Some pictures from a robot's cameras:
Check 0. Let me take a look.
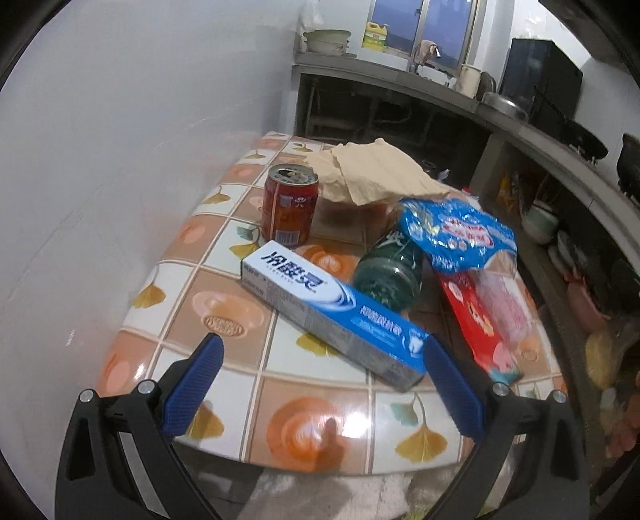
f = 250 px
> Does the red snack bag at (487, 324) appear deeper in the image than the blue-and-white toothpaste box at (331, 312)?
Yes
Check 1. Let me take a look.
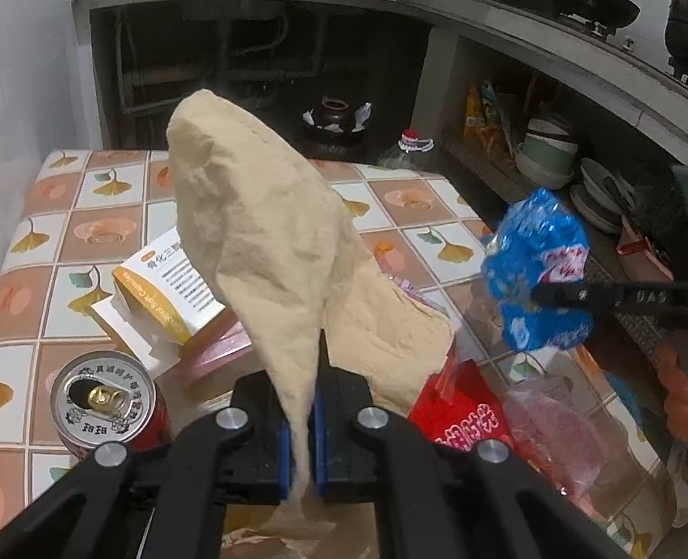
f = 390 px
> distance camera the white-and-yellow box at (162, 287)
Approx. 21.4 cm
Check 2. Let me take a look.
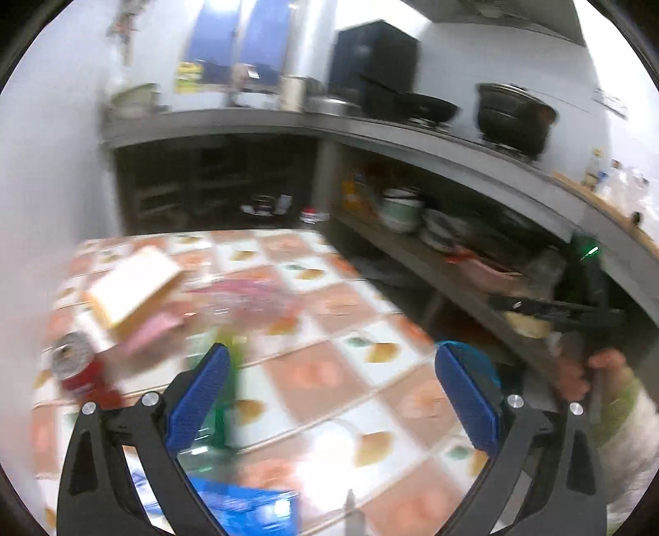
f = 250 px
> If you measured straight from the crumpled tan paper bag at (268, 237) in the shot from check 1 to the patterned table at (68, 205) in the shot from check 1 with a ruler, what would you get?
Approx. 42.0 cm
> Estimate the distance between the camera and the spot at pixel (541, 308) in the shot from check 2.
Approx. 18.1 cm
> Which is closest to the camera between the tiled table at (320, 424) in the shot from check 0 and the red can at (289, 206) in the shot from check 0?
The tiled table
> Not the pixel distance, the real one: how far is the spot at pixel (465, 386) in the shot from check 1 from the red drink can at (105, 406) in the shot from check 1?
Approx. 25.1 cm
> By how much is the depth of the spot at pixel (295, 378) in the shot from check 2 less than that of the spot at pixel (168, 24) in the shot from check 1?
78.0 cm
